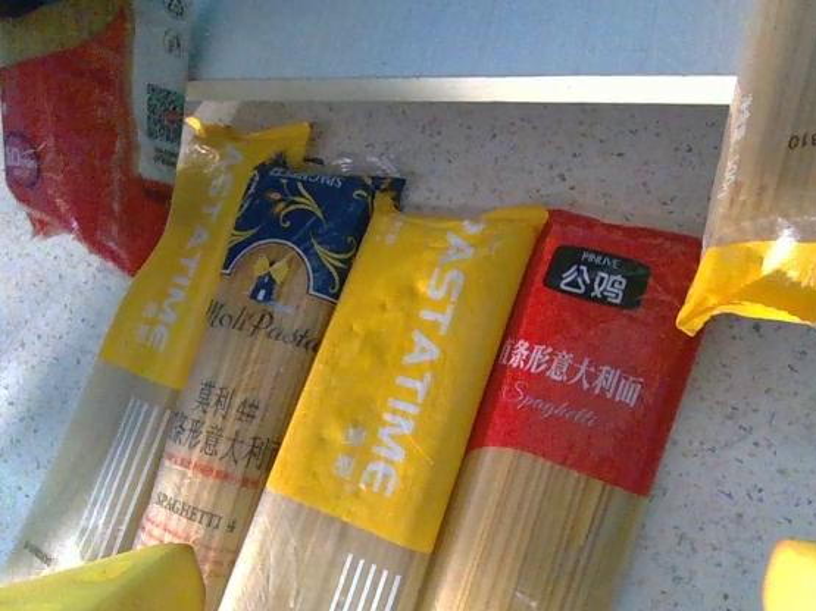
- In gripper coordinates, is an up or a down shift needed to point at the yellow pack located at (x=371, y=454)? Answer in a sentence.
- To aim directly at the yellow pack located at (x=371, y=454), the end effector must shift, in its own frame, down.
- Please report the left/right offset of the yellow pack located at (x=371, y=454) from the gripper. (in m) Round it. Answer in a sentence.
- The off-center distance of the yellow pack located at (x=371, y=454) from the gripper centerline is 0.05 m to the left.
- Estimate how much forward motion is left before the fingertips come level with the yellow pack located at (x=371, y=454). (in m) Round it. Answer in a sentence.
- The axial distance from the jaws to the yellow pack located at (x=371, y=454) is 0.13 m.
